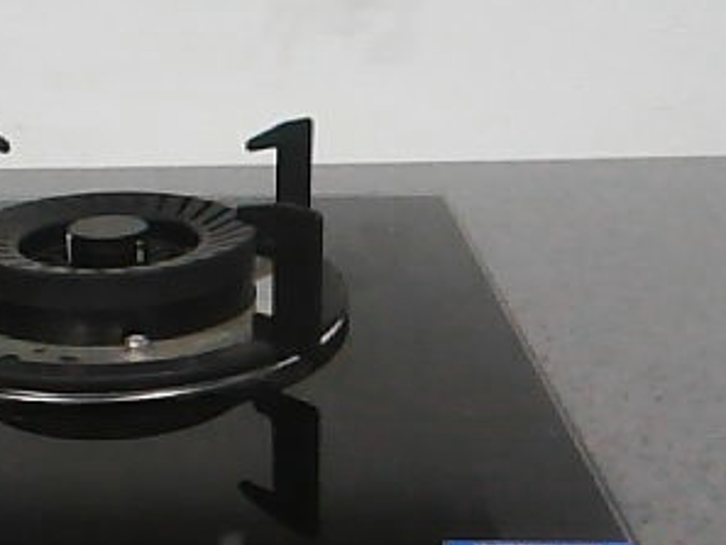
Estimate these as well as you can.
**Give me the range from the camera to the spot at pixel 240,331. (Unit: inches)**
16.5 inches

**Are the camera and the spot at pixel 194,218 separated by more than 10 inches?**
yes

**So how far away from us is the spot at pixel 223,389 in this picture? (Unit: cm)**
38.8 centimeters

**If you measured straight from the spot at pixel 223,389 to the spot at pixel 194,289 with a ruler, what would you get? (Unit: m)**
0.045 meters

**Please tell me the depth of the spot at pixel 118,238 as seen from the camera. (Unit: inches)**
17.2 inches

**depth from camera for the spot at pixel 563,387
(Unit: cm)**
42.2 centimeters

